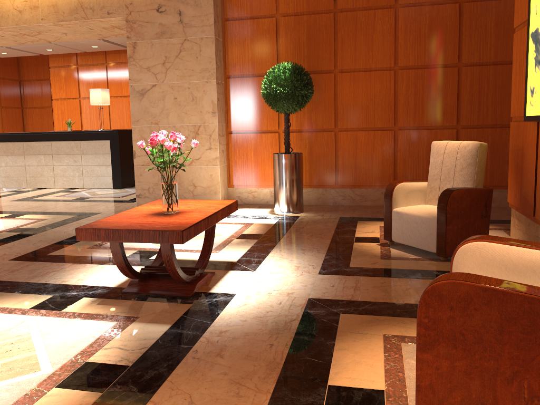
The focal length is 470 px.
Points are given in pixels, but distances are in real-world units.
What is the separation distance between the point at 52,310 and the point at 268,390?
169cm

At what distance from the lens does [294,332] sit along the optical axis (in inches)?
102

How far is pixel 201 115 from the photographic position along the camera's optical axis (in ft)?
21.6

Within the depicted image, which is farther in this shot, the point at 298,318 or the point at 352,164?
the point at 352,164

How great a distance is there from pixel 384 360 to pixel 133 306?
164cm

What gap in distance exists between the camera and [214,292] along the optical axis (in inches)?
128

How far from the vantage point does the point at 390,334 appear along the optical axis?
8.34 feet

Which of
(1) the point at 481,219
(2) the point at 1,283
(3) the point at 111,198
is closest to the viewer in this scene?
(2) the point at 1,283

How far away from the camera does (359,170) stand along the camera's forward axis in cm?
652

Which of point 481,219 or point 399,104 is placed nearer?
point 481,219

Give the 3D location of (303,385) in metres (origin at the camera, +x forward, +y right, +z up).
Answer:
(2.06, 0.15, -0.89)

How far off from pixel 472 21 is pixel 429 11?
1.79 ft

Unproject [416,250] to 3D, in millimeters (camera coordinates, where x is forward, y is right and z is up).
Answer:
(4210, 1323, -598)

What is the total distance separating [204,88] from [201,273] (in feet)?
12.0

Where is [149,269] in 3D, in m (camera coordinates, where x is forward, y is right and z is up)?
(3.47, -0.89, -0.64)

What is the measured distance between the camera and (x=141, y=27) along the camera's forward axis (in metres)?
6.62

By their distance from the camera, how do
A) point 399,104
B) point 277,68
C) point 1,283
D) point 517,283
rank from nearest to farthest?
point 517,283, point 1,283, point 277,68, point 399,104

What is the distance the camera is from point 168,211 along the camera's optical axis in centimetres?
334

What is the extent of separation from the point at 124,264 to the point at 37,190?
7114mm

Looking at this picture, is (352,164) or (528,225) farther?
(352,164)

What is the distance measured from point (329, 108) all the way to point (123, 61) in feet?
22.1

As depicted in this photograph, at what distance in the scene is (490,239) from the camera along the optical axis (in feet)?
7.02

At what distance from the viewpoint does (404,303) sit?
9.75 ft
